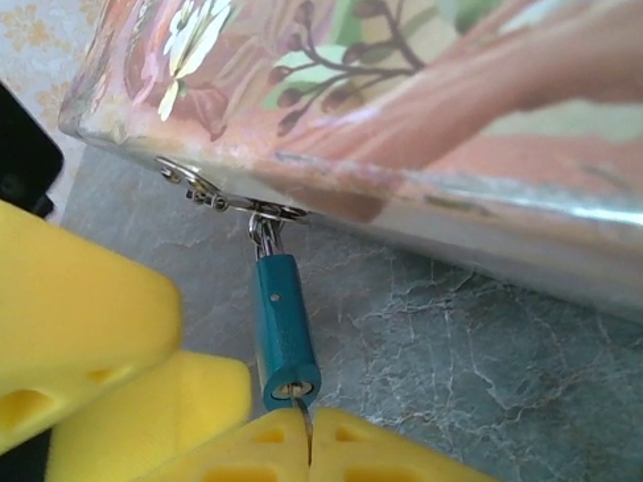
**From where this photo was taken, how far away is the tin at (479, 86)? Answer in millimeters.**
Around 48 mm

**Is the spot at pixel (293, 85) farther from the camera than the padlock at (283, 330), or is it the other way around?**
The padlock at (283, 330)

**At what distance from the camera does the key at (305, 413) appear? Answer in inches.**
Around 3.4 in

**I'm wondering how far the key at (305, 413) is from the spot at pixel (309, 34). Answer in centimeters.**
Around 6.0 cm

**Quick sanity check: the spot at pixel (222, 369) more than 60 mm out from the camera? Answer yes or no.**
Yes

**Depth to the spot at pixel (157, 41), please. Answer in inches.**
Around 4.6 in

